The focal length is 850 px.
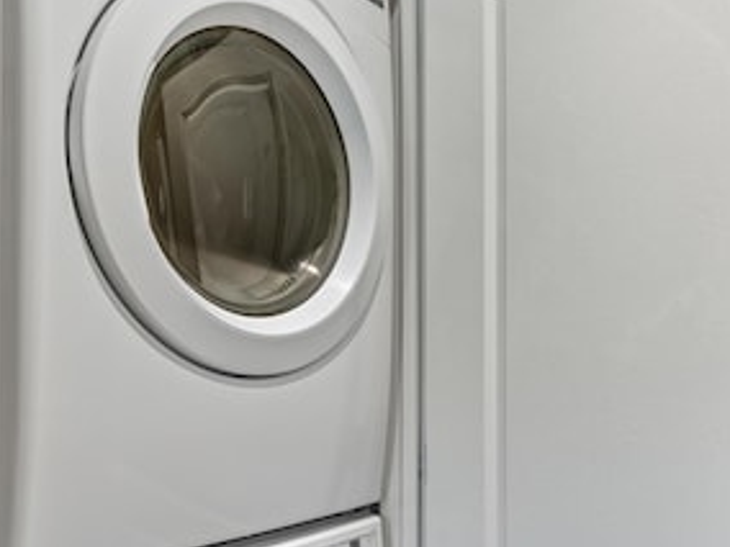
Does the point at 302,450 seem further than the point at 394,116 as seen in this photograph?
No

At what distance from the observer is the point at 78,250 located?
1.03 meters

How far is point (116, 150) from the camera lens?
1.06 metres

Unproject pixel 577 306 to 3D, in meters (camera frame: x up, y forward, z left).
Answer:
(-0.05, 1.17, -0.30)

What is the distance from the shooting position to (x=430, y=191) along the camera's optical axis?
141 centimetres

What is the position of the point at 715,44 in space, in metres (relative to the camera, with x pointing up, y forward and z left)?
(0.29, 1.03, -0.44)

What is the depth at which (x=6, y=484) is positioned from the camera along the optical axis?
3.24ft

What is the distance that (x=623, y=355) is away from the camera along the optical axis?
43.3 inches

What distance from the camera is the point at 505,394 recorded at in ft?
4.16

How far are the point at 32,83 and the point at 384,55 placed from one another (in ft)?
1.90

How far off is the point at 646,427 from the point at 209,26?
766 mm

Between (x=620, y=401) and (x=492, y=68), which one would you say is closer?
(x=620, y=401)

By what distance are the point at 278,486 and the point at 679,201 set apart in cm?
68

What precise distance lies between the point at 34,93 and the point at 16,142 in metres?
0.06

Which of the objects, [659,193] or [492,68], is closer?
[659,193]

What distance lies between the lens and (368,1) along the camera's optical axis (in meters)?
1.40

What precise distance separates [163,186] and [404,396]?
1.72 ft

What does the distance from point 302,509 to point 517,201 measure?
0.56 metres

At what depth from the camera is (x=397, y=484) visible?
144 centimetres

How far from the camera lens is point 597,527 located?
111 cm

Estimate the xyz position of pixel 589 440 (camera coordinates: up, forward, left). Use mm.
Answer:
(-231, 1132, -311)
